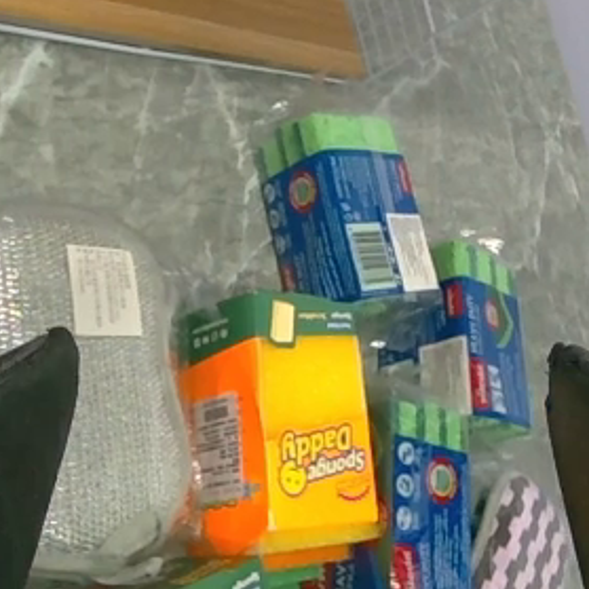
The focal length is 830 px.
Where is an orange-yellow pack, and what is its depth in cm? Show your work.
Position in the image: (271, 362)
Endpoints: (261, 292), (291, 552)
Size in the image = sqrt((291 - 261)^2 + (552 - 292)^2) = 262 px
Actual size: about 12.3 cm
Depth = focal length * actual size / size in the image = 830 * 12.3 / 262 = 39.0 cm
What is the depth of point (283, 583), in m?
0.438
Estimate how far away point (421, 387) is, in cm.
49.7
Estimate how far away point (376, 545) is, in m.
0.420
